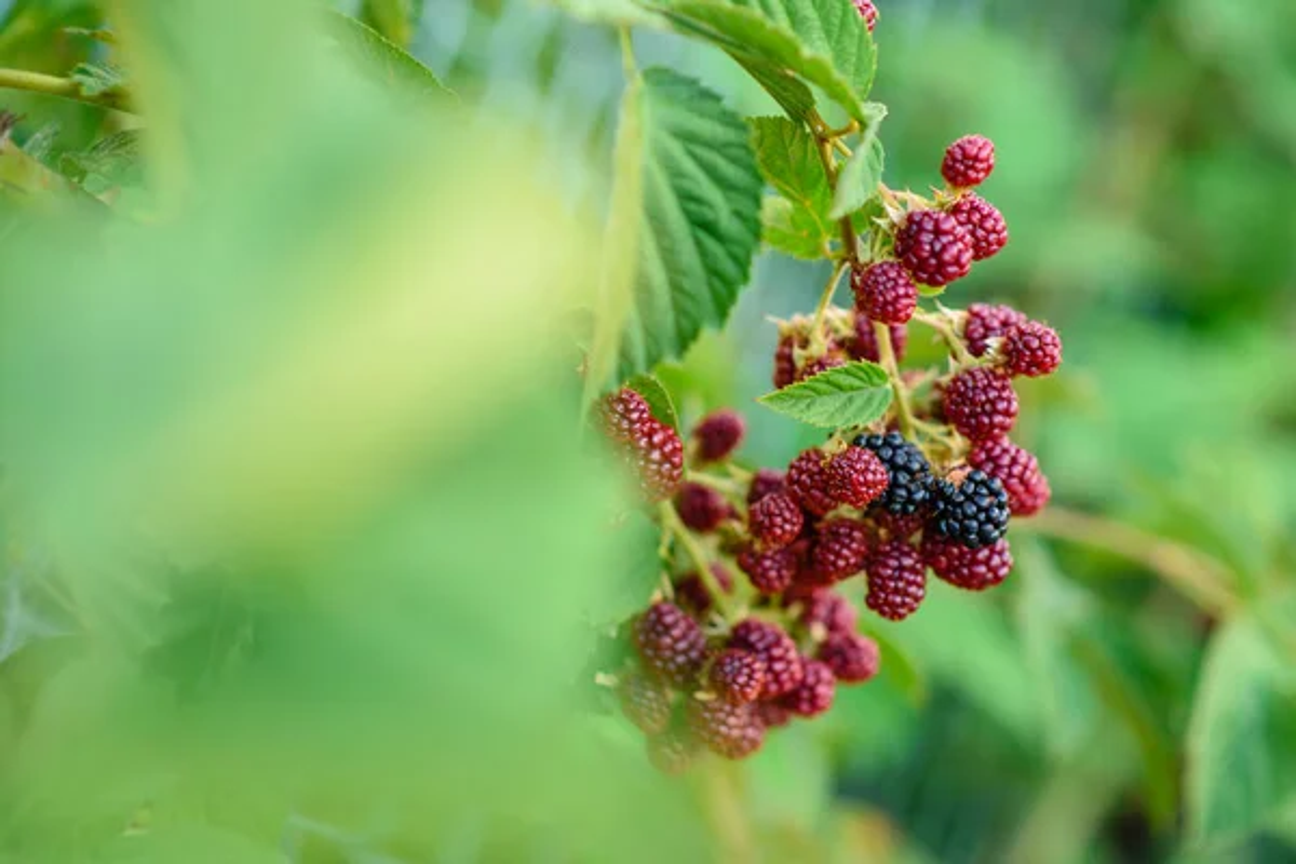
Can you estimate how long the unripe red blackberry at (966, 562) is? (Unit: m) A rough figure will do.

Around 0.02m long.

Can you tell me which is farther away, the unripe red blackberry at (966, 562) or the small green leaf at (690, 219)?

That would be the unripe red blackberry.

